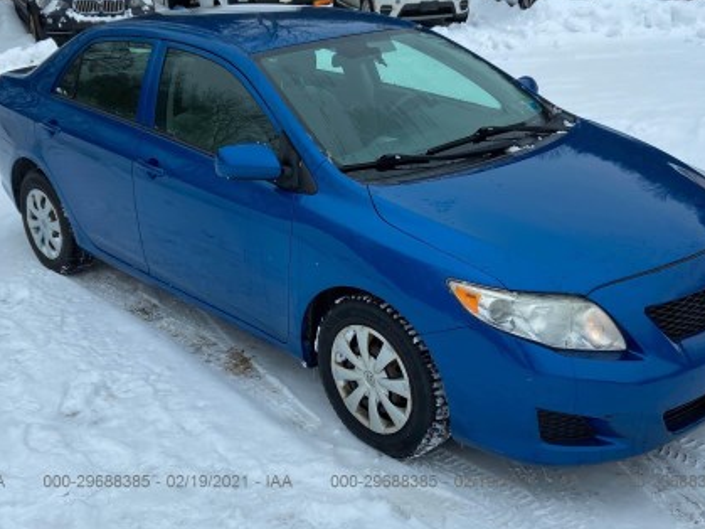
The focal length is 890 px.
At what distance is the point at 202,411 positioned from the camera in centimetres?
385

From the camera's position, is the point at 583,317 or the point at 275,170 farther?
the point at 275,170

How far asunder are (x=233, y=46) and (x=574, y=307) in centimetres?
202

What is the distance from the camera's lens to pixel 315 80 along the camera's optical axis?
13.1 ft

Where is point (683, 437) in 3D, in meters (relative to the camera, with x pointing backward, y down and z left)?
(-3.44, 0.66, -1.27)

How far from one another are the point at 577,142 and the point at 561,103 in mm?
4985

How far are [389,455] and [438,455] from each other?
21 centimetres

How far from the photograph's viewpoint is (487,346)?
302cm

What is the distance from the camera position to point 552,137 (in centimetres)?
405

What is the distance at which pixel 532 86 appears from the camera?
187 inches

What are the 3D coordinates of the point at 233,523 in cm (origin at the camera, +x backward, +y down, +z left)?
(-316, 92, 43)

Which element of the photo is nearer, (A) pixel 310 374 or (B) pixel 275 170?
(B) pixel 275 170

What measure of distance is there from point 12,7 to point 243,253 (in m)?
13.5

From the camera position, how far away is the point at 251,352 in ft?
14.4

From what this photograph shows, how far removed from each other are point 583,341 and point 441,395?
1.82ft

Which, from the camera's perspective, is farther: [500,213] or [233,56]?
[233,56]

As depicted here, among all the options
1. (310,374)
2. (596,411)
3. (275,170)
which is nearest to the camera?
(596,411)

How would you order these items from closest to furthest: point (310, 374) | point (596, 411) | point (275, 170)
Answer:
point (596, 411), point (275, 170), point (310, 374)

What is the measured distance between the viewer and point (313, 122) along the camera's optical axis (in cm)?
375

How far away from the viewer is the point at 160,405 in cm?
389

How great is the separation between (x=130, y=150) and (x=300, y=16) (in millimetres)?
1104

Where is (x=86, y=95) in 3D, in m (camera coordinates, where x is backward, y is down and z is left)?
(-4.83, -0.92, 1.45)

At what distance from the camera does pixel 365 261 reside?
331cm
